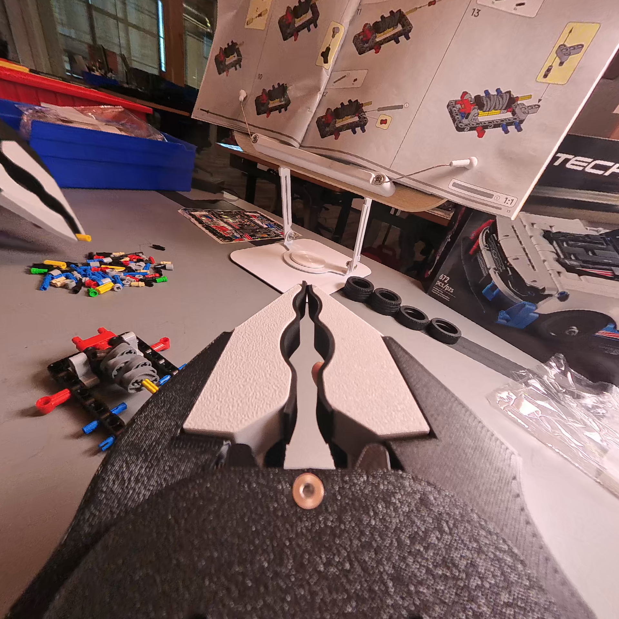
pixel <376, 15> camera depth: 0.291 m
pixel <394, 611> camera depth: 0.037 m
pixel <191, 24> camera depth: 4.733 m
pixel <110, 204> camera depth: 0.468 m
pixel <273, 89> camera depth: 0.352 m
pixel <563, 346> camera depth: 0.351 m
